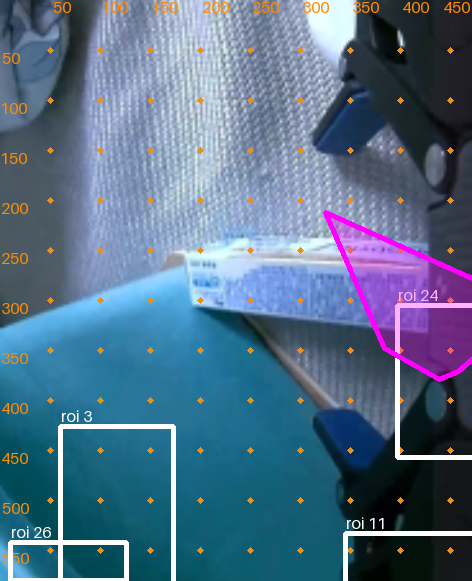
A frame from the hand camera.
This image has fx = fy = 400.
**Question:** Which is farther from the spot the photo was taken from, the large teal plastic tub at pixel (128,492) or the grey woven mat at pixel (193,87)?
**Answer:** the grey woven mat

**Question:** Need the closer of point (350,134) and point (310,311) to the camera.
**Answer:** point (350,134)

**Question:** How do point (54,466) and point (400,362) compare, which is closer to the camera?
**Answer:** point (54,466)

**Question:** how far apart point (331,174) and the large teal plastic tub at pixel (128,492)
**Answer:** roughly 13.5 cm

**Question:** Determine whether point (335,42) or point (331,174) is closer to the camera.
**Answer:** point (335,42)

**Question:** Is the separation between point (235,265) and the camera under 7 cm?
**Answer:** no

